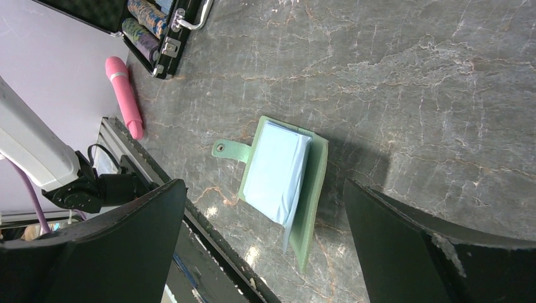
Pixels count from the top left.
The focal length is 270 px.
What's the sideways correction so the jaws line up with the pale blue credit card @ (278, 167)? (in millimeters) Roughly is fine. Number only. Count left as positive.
-13
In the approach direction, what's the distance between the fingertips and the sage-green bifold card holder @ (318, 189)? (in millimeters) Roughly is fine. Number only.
23
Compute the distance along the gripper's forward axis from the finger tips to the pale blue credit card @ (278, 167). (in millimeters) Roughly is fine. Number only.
88
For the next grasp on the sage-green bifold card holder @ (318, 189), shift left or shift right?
right
